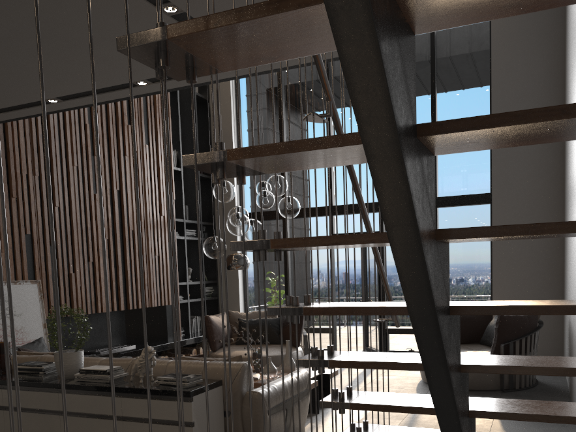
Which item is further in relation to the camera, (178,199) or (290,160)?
(178,199)

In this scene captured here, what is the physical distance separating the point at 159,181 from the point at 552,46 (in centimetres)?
585

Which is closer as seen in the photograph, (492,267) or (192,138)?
(492,267)

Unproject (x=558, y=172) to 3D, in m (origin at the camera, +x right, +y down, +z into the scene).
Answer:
(3.79, -0.59, 8.20)

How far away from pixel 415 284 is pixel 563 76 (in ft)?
26.1

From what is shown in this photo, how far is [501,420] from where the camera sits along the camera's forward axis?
504 cm

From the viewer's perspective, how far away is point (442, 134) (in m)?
1.31

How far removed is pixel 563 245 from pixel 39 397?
23.1 ft

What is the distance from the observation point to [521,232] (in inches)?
57.1

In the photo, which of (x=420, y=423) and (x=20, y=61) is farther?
(x=420, y=423)

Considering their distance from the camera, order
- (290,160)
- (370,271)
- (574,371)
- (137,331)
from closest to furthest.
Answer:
(290,160) → (574,371) → (137,331) → (370,271)

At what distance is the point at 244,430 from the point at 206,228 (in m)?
6.77

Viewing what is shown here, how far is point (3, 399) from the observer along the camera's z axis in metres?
4.24

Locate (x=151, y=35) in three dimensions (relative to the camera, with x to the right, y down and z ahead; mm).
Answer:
(-299, -388, 1353)

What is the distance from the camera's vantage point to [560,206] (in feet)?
26.7

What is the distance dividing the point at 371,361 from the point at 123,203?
6398 mm

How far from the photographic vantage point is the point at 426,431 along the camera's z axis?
259 cm

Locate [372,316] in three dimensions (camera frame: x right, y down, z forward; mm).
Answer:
(1470, 1731, 9739)

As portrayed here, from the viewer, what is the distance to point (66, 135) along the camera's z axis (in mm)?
7124

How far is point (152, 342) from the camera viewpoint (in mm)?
8346

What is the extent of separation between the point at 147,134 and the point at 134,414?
556 cm

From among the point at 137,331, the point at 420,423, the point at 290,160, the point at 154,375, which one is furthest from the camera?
the point at 137,331

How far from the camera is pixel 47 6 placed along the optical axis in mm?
2733
